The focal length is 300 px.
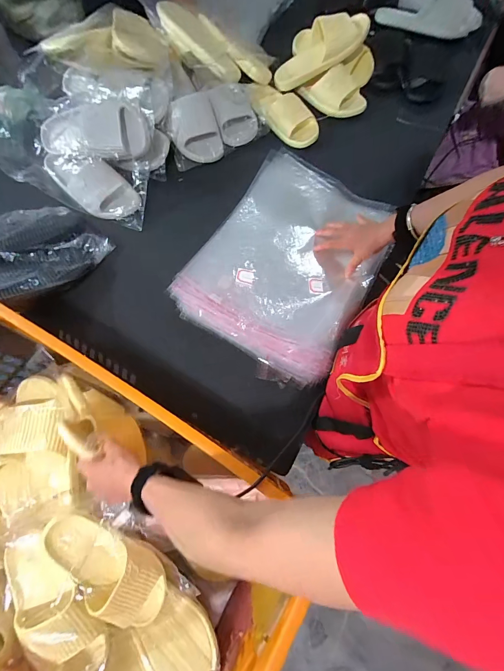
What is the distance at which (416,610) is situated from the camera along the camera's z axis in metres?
0.157

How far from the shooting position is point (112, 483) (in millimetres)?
406

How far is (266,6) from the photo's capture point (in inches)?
40.52

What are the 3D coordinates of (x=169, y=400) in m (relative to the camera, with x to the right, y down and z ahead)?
(-0.154, 0.122, 0.565)

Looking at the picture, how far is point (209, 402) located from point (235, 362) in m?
0.092

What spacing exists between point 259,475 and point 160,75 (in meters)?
0.896

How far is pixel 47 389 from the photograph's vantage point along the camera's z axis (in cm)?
56.8

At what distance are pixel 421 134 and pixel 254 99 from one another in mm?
461

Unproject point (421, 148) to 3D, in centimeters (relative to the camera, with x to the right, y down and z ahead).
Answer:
(47.3, -52.4, 85.0)

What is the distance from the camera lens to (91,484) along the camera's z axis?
41.6cm

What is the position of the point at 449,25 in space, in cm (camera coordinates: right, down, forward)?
(56.9, -89.6, 87.6)

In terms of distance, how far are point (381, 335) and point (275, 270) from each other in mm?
398

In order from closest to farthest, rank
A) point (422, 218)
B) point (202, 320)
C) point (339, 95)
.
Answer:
point (422, 218) → point (202, 320) → point (339, 95)

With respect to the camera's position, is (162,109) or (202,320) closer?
(202,320)

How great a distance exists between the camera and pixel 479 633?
0.137m

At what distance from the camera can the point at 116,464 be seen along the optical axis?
41.2cm

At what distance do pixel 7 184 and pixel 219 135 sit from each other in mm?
630

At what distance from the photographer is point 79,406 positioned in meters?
0.534

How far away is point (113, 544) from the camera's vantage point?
499mm

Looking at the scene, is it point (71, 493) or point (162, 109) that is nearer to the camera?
point (71, 493)

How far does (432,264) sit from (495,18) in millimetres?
1192

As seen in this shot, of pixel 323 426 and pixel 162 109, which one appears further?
pixel 162 109

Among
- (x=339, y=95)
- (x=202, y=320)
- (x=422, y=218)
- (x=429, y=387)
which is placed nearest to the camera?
(x=429, y=387)
